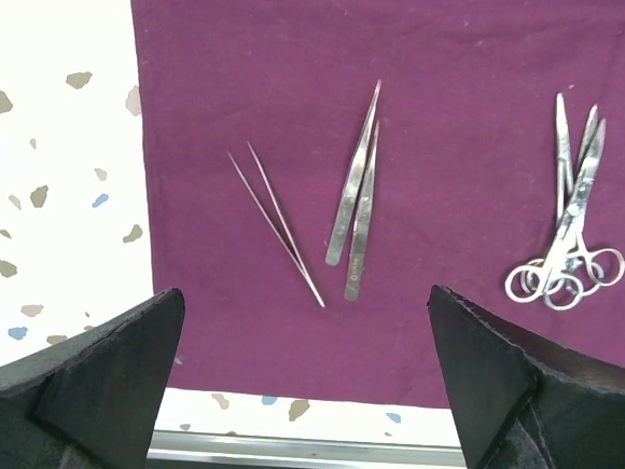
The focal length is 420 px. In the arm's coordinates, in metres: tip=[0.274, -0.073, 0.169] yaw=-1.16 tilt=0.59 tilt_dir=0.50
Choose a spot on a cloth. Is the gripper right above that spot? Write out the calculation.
Cloth: at (266, 54)
Where the gripper would land: (328, 201)
Gap right in the image: about -0.041 m
Gap up in the image: about 0.098 m
Image right, in the arm's axes = (cos(yaw), sin(yaw)) = (cos(-1.16), sin(-1.16)) = (0.399, -0.917)
Image up, in the arm's axes = (-sin(yaw), cos(yaw)) = (0.917, 0.399)
Move = gap right * image right + gap up * image up = -0.041 * (0.399, -0.917) + 0.098 * (0.917, 0.399) = (0.074, 0.077) m
Target = tip + move = (0.274, -0.073) + (0.074, 0.077) = (0.348, 0.004) m
Length of the move = sqrt(0.074^2 + 0.077^2) = 0.107 m
Lined up (within 0.02 m)? 0.107 >= 0.02, so no
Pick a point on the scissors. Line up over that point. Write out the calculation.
Scissors: at (552, 272)
Where the gripper would land: (328, 201)
Gap right in the image: about 0.163 m
Gap up in the image: about -0.050 m
Image right, in the arm's axes = (cos(yaw), sin(yaw)) = (cos(-1.16), sin(-1.16)) = (0.399, -0.917)
Image up, in the arm's axes = (-sin(yaw), cos(yaw)) = (0.917, 0.399)
Move = gap right * image right + gap up * image up = 0.163 * (0.399, -0.917) + (-0.050) * (0.917, 0.399) = (0.019, -0.169) m
Target = tip + move = (0.274, -0.073) + (0.019, -0.169) = (0.293, -0.242) m
Length of the move = sqrt(0.019^2 + (-0.169)^2) = 0.170 m
Lined up before moving (within 0.02 m)? 0.170 >= 0.02, so no
